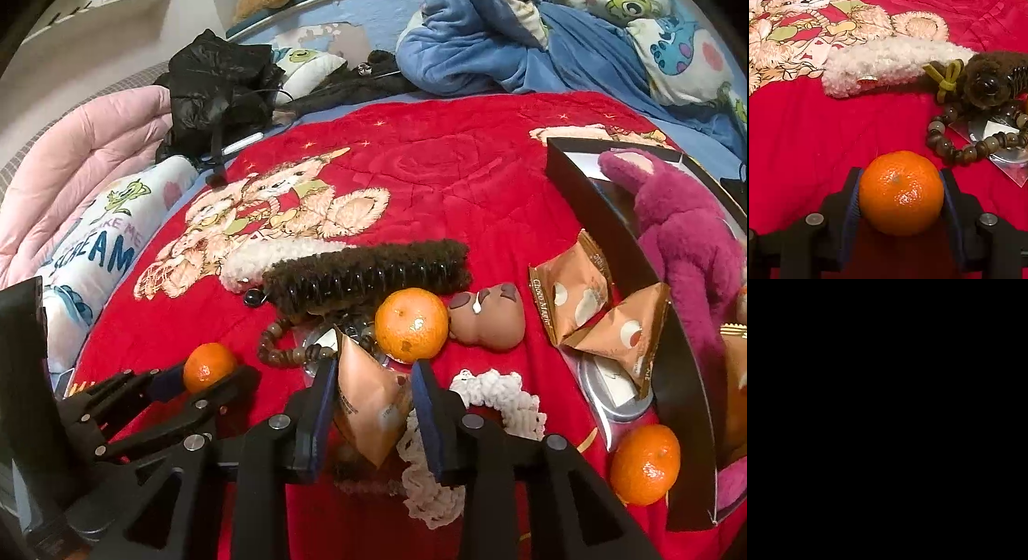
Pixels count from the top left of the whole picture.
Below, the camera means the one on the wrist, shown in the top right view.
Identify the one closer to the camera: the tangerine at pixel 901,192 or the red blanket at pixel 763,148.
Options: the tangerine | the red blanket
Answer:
the tangerine
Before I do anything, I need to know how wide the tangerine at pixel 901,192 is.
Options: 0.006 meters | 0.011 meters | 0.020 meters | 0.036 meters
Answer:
0.036 meters
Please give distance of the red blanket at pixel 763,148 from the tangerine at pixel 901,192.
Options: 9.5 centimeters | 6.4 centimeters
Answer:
9.5 centimeters
